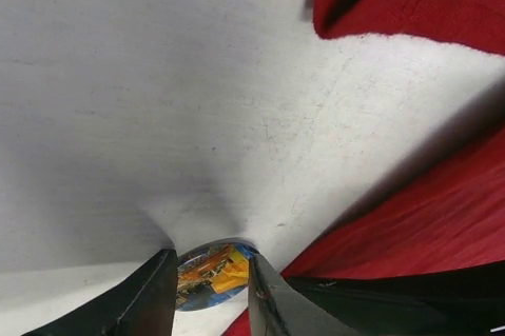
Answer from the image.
<question>Would the gripper still be short of the red cloth seen at (487,204) after advancing 3.2 centimeters in the direction it points? Format: JSON</question>
<answer>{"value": true}</answer>
<question>In which direction and by how much should the end effector translate sideways to align with the red cloth seen at (487,204)? Measure in centimetres. Format: JSON Positive means left.</question>
<answer>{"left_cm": -15.3}</answer>
